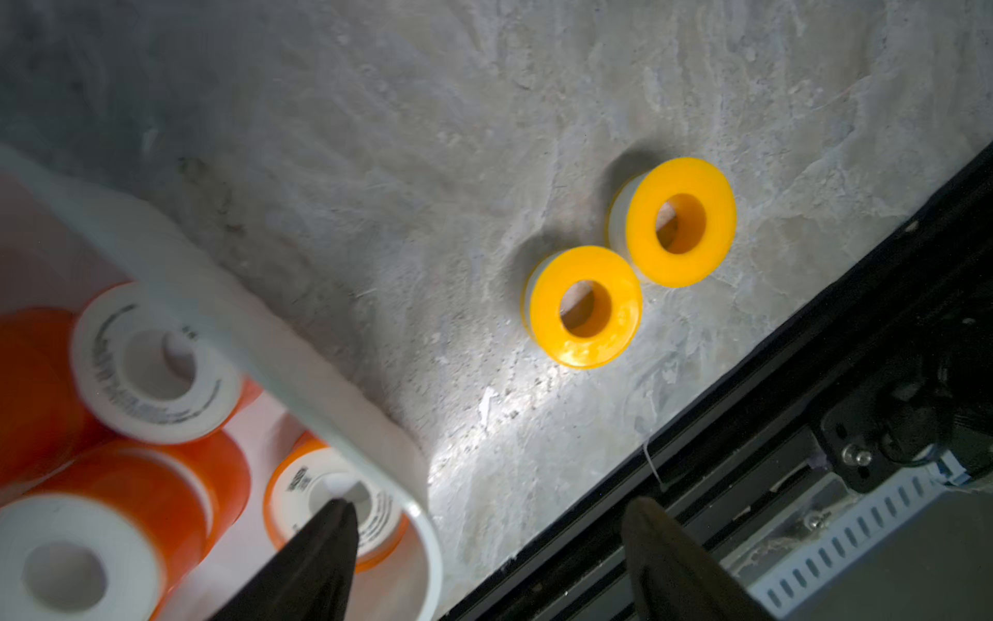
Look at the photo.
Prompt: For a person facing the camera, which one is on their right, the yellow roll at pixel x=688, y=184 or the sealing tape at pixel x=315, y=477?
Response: The sealing tape.

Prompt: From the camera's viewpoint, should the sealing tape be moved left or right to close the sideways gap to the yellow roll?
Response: Right.

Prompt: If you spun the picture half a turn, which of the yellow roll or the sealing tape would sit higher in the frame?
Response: The sealing tape.

